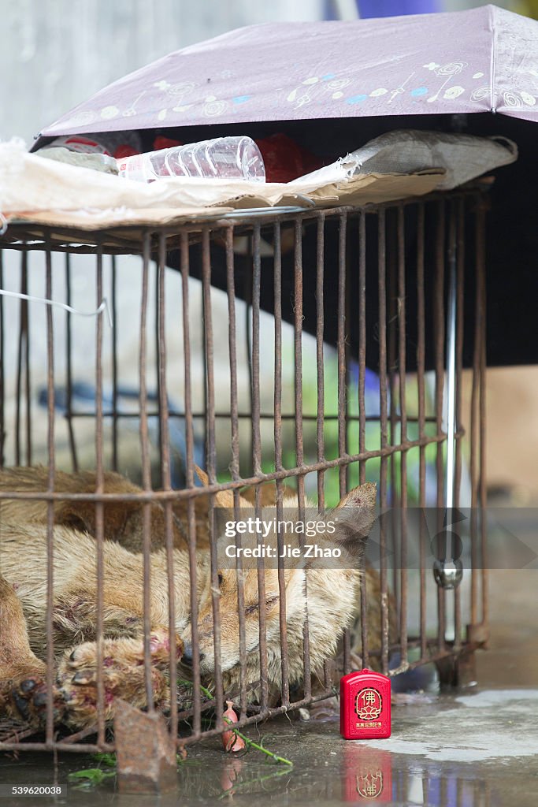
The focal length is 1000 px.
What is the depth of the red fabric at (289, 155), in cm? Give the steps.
Edges: (266, 177), (322, 162)
Physical size ≈ 24.1 cm
Size in pixels = √((322 − 266)² + (177 − 162)²) = 58 px
Depth = focal length × physical size ÷ size in pixels = 1000 × 24.1 ÷ 58 = 415.5 cm
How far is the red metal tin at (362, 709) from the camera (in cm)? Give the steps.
Edges: (364, 669), (364, 739)
Physical size ≈ 25.5 cm
Size in pixels = 739 − 669 = 70 px
Depth = focal length × physical size ÷ size in pixels = 1000 × 25.5 ÷ 70 = 364.3 cm
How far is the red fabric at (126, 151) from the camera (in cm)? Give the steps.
Edges: (113, 156), (138, 150)
Physical size ≈ 11.0 cm
Size in pixels = √((138 − 113)² + (156 − 150)²) = 26 px
Depth = focal length × physical size ÷ size in pixels = 1000 × 11.0 ÷ 26 = 423.1 cm
